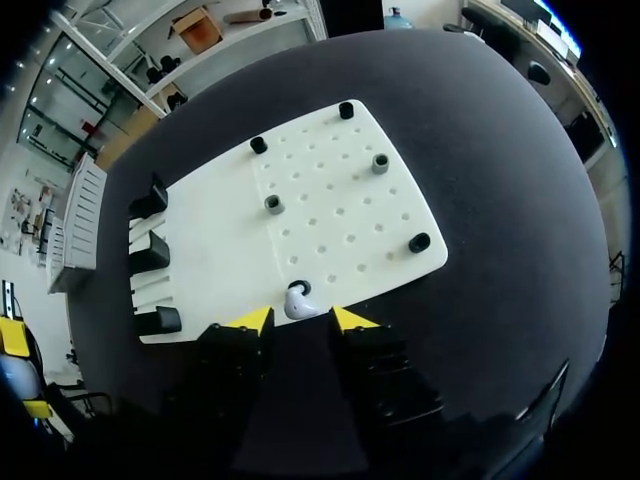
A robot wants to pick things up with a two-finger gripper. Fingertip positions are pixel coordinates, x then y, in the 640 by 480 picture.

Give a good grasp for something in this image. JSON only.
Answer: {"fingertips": [[154, 228], [159, 293]]}

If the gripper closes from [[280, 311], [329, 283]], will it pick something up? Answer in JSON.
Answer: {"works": true}

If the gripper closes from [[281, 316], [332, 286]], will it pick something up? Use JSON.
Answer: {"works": true}

